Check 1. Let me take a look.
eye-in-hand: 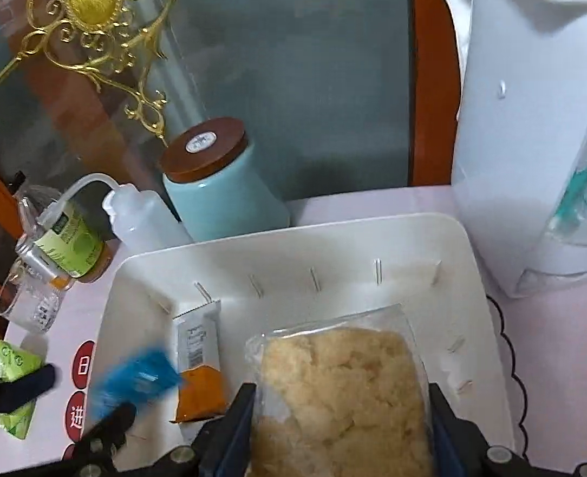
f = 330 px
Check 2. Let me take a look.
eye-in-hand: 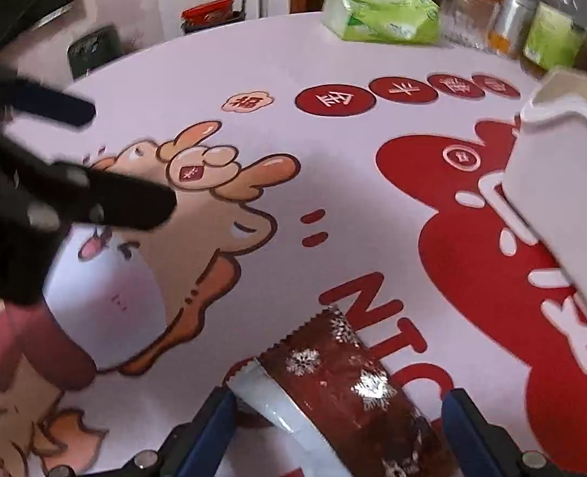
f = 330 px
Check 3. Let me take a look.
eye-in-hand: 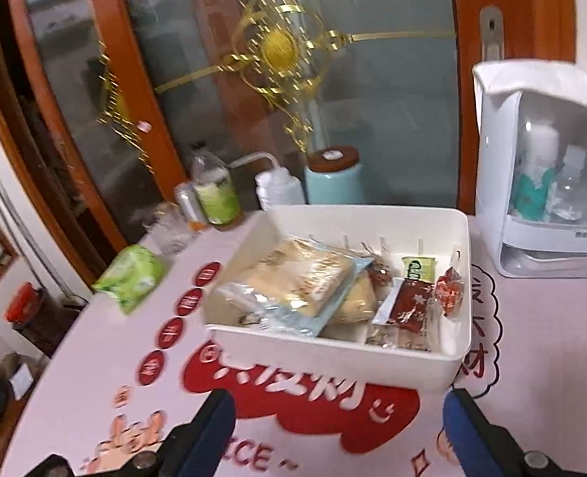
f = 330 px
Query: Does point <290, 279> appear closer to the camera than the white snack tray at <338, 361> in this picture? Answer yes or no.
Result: No.
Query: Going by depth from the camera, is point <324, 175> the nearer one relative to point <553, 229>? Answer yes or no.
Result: No.
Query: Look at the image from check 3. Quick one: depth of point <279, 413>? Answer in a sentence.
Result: The range from the camera to point <279, 413> is 34.6 cm.
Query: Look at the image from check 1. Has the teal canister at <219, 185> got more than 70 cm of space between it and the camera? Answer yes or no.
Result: No.
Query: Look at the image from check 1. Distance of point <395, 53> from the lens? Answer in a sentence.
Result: Measured from the camera, point <395, 53> is 30.5 cm away.
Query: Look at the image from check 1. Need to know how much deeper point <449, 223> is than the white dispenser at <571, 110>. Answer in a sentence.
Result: From the viewpoint, point <449, 223> is farther than the white dispenser at <571, 110> by approximately 12.0 cm.
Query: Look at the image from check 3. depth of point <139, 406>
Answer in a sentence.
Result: From where the picture was taken, point <139, 406> is about 39.7 cm away.
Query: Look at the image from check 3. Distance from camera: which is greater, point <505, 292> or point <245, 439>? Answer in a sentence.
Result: Comparing point <505, 292> with point <245, 439>, the object at greater depth is point <505, 292>.
